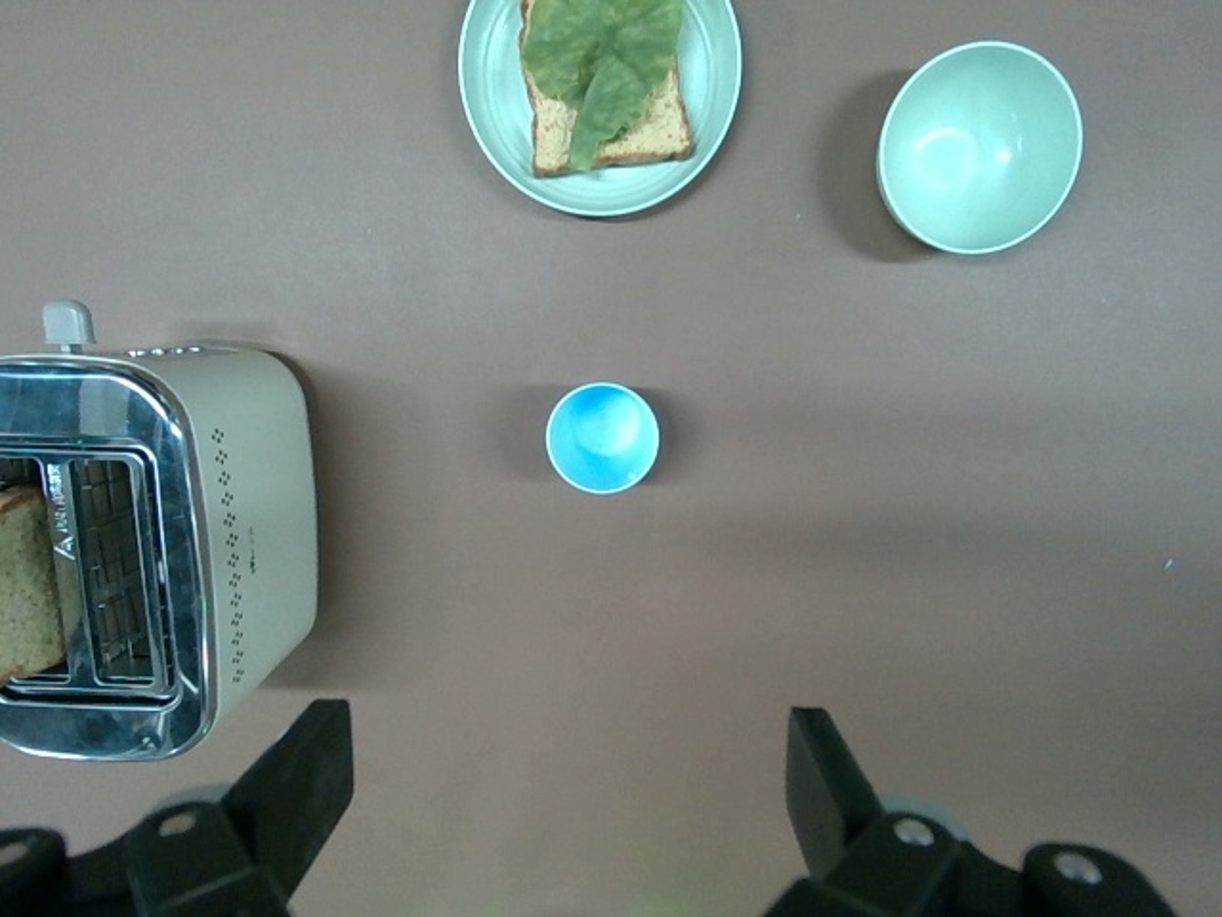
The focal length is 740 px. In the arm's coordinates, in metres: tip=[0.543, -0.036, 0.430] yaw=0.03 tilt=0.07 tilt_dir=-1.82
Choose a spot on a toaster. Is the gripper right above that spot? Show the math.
Toaster: at (167, 457)
Spot straight below the gripper: (614, 465)
Error right in the picture ≈ -0.249 m
Error up in the picture ≈ 0.031 m
Picture right, in the arm's axes = (cos(yaw), sin(yaw)) = (cos(0.03), sin(0.03)) = (1.000, 0.030)
Picture up, in the arm's axes = (-sin(yaw), cos(yaw)) = (-0.030, 1.000)
Move = error right × picture right + error up × picture up = -0.249 × (1.000, 0.030) + 0.031 × (-0.030, 1.000) = (-0.250, 0.024) m
Target = tip + move = (0.543, -0.036) + (-0.250, 0.024) = (0.293, -0.012) m
Length of the move = √((-0.250)² + 0.024²) = 0.251 m
Lined up (within 0.02 m)? 0.251 ≥ 0.02, so no
